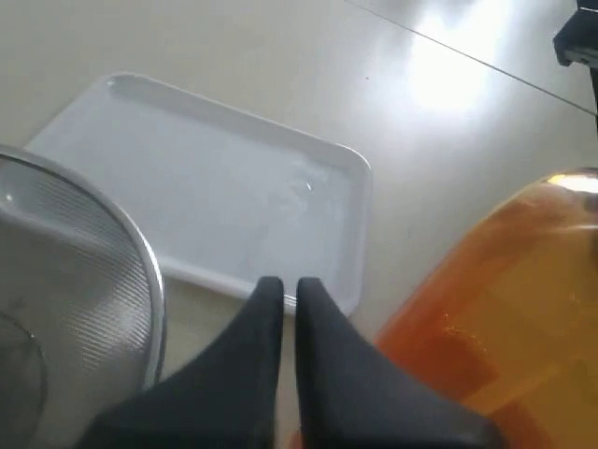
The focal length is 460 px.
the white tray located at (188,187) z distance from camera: 356 mm
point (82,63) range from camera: 438 mm
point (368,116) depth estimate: 496 mm
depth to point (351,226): 370 mm
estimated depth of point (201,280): 295 mm
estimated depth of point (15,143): 348 mm
